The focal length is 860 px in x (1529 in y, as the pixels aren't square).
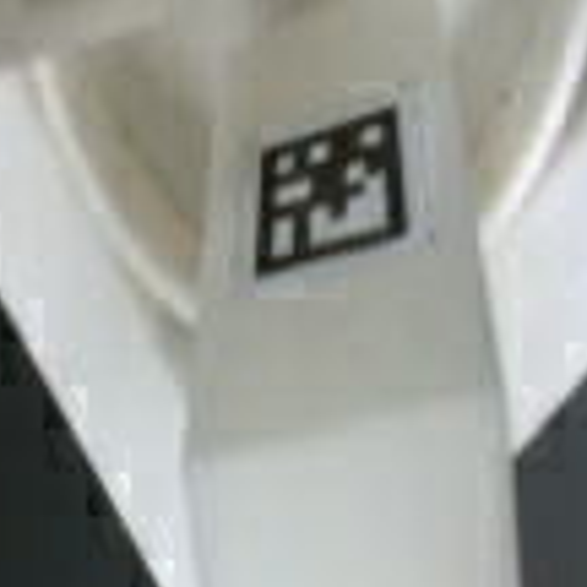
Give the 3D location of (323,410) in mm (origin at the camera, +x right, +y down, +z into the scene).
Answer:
(3, 7, 98)

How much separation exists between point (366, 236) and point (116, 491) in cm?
7.3

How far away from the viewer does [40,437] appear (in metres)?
0.196

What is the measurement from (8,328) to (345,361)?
0.377ft

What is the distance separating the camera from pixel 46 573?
0.203m

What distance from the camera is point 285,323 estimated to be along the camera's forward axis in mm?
108

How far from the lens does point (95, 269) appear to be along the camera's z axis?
0.158 m

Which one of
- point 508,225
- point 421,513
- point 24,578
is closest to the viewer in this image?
point 421,513

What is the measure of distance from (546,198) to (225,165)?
57 mm

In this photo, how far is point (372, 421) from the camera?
0.096 metres

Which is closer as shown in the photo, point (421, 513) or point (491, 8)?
point (421, 513)

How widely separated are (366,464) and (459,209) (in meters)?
0.027

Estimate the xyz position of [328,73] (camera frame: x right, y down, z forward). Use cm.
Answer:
(0.5, -2.0, 13.9)

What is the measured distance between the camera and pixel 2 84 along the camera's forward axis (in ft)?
0.501

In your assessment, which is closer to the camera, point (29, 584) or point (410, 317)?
point (410, 317)

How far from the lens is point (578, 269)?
15.5cm

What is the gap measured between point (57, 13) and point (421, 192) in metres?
0.050

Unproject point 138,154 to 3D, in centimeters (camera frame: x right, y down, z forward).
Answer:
(-3.1, -1.6, 16.9)

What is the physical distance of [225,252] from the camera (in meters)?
0.119

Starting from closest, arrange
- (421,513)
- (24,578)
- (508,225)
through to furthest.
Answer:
(421,513) < (508,225) < (24,578)

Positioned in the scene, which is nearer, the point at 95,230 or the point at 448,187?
the point at 448,187

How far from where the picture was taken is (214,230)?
0.123m

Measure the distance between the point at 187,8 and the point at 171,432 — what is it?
0.047 m
